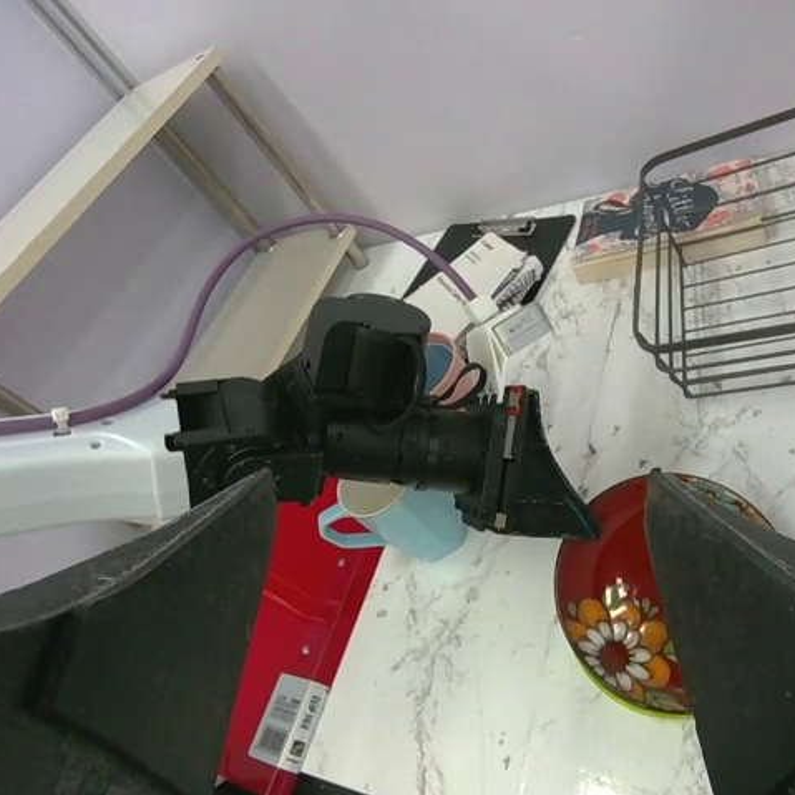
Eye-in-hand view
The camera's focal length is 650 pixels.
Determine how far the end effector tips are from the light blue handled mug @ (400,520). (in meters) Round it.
0.39
